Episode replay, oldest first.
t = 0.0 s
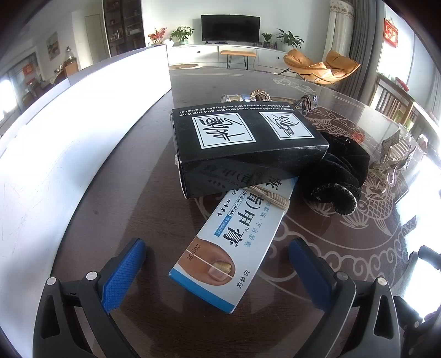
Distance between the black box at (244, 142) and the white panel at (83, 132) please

13.3 cm

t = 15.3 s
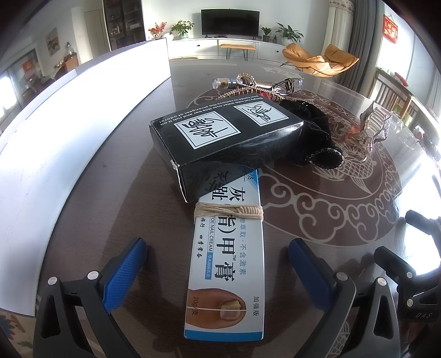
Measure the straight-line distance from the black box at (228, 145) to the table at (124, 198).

9.3 cm

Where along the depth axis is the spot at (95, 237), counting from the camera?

10.6 cm

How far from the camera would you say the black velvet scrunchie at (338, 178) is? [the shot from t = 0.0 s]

10.5 cm

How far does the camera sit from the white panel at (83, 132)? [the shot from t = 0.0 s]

10.6 cm

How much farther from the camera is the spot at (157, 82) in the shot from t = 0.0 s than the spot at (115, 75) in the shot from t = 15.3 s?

5.8 cm

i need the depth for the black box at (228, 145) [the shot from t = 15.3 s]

10.3 cm

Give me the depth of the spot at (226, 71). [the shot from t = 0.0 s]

36.1 cm

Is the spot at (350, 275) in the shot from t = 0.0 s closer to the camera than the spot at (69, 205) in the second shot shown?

yes

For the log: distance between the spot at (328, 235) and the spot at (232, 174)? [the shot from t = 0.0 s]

9.0 cm

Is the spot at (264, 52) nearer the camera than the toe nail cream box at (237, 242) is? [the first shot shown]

no

